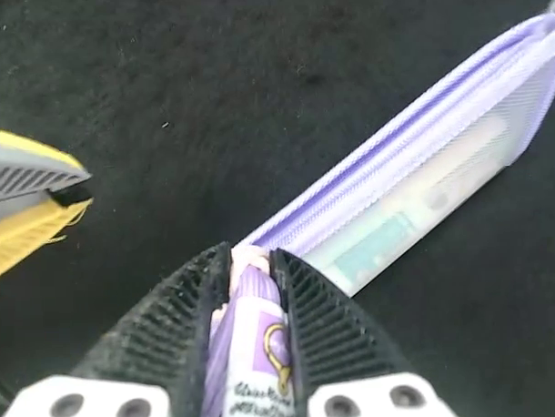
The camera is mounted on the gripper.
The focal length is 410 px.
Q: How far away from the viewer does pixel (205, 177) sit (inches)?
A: 9.8 inches
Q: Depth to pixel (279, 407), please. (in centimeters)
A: 9.0 centimeters
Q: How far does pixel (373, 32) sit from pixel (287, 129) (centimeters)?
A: 7.9 centimeters
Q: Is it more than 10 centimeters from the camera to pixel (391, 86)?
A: yes
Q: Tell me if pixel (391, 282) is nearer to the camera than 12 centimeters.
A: no
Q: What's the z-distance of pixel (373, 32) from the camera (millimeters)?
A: 251 millimeters
